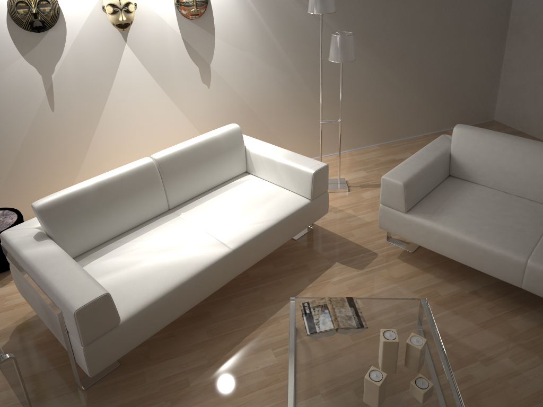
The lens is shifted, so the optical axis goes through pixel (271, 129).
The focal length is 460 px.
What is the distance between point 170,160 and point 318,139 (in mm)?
1824

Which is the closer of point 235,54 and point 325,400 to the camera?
point 325,400

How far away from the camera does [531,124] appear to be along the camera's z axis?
4770mm

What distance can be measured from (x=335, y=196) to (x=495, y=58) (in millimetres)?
2499

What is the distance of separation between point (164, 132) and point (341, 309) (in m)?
2.15

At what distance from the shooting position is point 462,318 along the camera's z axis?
2.57 m

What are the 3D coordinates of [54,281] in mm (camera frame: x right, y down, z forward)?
(-985, 690, 2107)

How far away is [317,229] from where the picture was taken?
340 centimetres

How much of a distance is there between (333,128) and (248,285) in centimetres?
198

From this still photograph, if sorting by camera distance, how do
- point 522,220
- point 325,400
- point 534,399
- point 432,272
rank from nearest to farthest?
point 325,400 < point 534,399 < point 522,220 < point 432,272

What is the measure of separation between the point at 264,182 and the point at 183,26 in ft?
4.44

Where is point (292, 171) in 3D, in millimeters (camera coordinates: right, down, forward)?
(140, 286, 3109)

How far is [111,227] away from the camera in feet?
8.78

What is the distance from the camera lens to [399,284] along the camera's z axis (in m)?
2.83

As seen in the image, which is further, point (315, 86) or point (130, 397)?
point (315, 86)

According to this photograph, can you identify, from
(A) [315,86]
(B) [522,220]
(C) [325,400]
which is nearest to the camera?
(C) [325,400]

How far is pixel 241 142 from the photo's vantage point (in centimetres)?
336

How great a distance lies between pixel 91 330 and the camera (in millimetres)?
2007

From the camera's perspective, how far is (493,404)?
6.88 ft

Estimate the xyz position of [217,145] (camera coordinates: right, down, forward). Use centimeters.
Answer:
(-38, 11, 321)

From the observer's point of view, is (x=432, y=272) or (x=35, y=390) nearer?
(x=35, y=390)

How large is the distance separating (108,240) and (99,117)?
1213mm

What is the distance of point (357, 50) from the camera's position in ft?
13.9
